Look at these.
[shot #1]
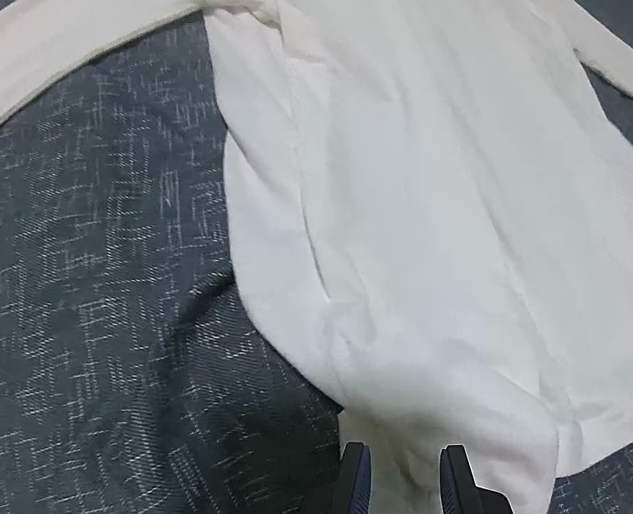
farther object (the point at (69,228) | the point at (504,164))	The point at (504,164)
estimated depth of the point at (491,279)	18.6 centimeters
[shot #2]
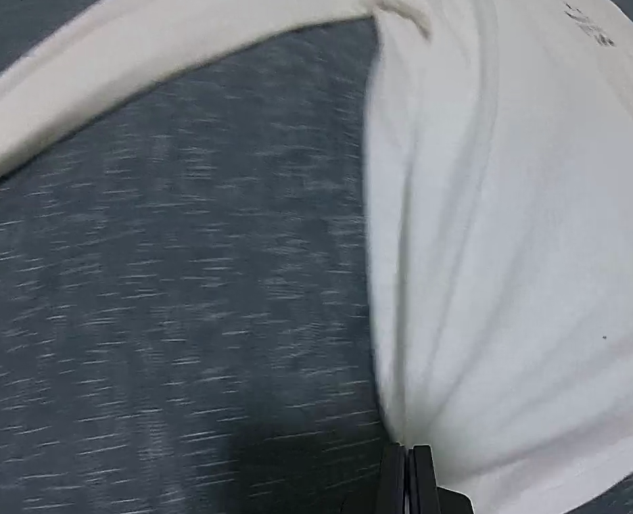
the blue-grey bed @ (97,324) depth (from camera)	15.6 centimeters
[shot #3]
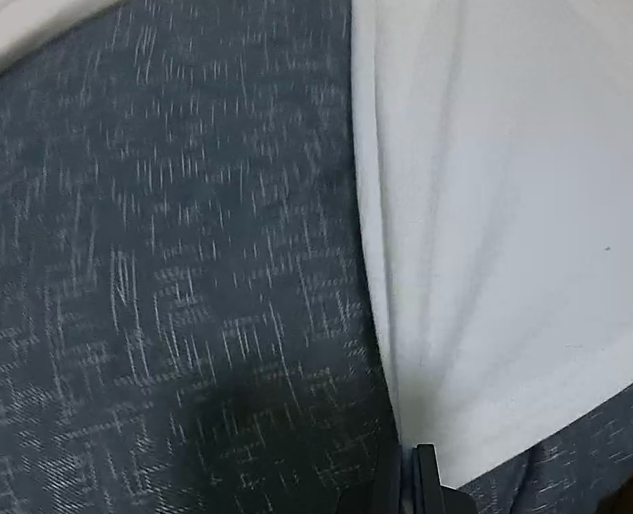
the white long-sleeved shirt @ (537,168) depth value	19.4 centimeters
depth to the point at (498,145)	19.5 centimeters
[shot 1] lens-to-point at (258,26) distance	24.2 centimeters
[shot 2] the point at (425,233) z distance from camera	19.1 centimeters
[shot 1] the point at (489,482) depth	13.8 centimeters
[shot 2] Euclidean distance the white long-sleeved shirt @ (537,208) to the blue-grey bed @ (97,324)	22.7 centimeters
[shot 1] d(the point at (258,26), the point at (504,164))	17.6 centimeters
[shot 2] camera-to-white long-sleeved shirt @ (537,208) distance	21.2 centimeters
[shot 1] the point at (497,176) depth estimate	21.6 centimeters
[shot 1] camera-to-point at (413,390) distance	15.1 centimeters
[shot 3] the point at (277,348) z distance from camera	14.4 centimeters
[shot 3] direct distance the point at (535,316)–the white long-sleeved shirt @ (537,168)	8.3 centimeters
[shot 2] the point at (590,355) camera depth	17.4 centimeters
